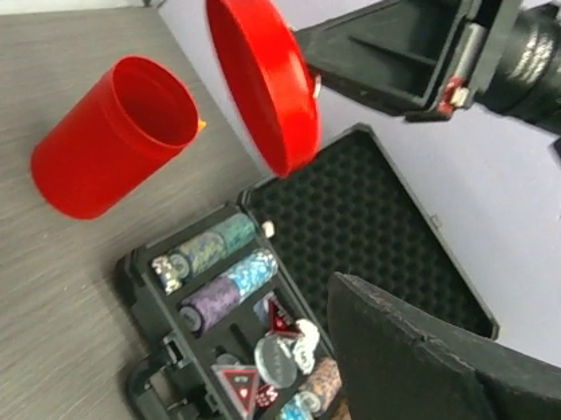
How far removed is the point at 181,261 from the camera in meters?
0.596

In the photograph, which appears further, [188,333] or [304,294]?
[304,294]

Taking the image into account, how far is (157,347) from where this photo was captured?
1.846 ft

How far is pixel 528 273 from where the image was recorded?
33.09 inches

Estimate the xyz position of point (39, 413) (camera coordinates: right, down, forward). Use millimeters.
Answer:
(-205, 176, 464)

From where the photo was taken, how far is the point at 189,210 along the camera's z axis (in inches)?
29.15

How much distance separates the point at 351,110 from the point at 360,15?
0.541 metres

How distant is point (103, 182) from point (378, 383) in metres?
0.473

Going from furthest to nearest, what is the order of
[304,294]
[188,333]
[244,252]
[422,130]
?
[422,130], [304,294], [244,252], [188,333]

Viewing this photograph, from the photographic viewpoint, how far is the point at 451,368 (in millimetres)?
92

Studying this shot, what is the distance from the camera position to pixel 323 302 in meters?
0.766

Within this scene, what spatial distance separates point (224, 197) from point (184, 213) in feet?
0.306

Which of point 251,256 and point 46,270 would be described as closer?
point 46,270

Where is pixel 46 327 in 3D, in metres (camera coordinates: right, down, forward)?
(-0.216, 0.109, 0.506)

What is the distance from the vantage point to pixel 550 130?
0.375m

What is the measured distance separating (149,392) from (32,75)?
1.254ft

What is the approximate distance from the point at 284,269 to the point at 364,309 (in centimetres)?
62.0

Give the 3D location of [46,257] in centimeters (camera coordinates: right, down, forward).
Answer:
(-23.0, 4.7, 53.9)

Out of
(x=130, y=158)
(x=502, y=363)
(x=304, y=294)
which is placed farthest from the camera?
(x=304, y=294)

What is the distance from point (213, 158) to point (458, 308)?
38.1 cm

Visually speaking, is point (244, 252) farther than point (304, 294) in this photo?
No

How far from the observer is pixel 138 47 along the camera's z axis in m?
0.820

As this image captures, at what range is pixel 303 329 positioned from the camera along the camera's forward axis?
2.331 feet
